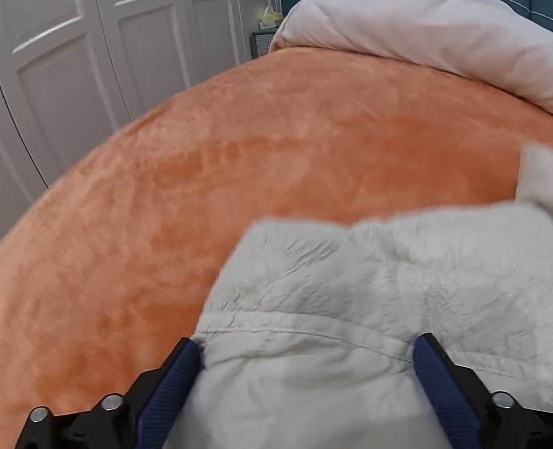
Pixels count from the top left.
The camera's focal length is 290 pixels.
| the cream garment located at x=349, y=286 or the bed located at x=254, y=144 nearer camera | The cream garment. |
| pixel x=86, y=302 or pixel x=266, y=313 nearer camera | Pixel x=266, y=313. |
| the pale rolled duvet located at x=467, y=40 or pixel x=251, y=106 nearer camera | Pixel x=251, y=106. |
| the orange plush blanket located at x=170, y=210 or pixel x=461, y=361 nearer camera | Pixel x=461, y=361. |
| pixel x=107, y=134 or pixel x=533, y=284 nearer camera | Pixel x=533, y=284. |
